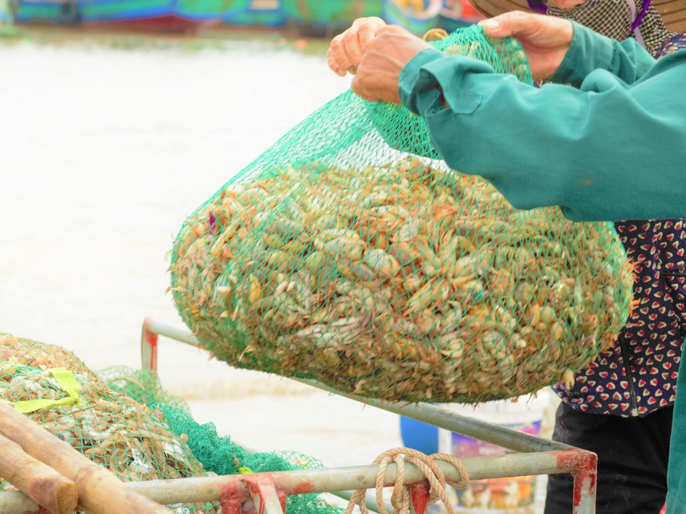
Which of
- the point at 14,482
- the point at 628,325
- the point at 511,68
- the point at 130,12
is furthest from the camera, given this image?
the point at 130,12

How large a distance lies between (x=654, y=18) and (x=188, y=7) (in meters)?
52.3

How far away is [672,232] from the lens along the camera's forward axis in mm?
2644

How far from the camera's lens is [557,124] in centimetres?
165

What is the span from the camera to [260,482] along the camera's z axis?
1.94 metres

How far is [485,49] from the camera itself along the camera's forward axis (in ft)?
7.12

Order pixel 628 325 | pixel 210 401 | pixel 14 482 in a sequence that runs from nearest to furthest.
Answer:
1. pixel 14 482
2. pixel 628 325
3. pixel 210 401

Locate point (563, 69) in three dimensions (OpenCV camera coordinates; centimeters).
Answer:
(40, -34, 234)

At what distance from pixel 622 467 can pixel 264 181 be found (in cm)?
108

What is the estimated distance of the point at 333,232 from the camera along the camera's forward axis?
1.98 metres

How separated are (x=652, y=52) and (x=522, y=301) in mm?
1090

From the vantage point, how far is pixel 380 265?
195 cm

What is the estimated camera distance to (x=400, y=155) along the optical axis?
2.16 m

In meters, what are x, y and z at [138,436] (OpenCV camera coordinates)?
(-0.38, 0.33, 2.48)

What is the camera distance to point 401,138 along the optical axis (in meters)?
2.16

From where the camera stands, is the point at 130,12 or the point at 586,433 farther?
the point at 130,12

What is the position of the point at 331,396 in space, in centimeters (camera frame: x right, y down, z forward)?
(-6, 73, 699)

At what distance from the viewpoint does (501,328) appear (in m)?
2.00

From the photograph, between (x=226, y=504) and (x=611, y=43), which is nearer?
(x=226, y=504)

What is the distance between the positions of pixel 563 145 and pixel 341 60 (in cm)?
65

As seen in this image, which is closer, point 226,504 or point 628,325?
point 226,504

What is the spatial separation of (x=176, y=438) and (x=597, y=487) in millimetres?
883

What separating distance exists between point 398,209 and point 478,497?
10.4 feet
